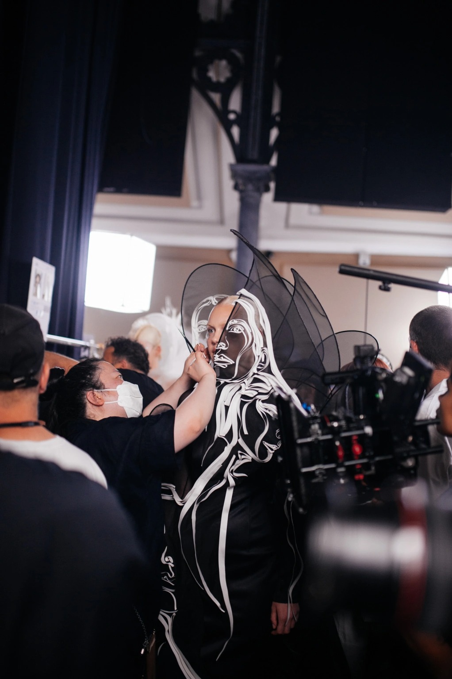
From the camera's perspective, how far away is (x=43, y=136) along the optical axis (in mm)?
2631

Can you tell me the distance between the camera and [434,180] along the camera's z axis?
3984 mm

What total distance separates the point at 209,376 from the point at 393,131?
3403mm

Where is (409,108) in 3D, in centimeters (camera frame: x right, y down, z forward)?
(138, -174, 404)

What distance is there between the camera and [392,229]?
639 centimetres

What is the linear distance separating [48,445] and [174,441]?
33 cm

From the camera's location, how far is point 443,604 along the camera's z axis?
108cm

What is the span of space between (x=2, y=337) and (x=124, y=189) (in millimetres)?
3189

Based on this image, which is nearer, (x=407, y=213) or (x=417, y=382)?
(x=417, y=382)

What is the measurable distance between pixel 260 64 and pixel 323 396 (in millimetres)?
3609

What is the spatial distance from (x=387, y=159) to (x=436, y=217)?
2.57 meters

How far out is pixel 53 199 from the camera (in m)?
2.89

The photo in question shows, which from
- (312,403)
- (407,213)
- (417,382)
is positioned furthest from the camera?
(407,213)

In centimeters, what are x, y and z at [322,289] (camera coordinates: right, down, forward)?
(118, -61, 657)

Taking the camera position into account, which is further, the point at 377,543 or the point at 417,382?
the point at 377,543

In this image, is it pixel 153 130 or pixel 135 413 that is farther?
pixel 153 130

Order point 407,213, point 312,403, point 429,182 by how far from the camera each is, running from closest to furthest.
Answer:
point 312,403, point 429,182, point 407,213

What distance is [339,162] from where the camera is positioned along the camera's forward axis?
4000mm

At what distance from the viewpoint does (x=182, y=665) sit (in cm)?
137

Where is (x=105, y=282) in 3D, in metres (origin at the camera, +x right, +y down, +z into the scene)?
(-0.75, -0.35, 3.34)

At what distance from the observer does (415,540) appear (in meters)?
1.15

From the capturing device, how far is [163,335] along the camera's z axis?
338cm

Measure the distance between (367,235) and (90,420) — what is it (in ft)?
18.2
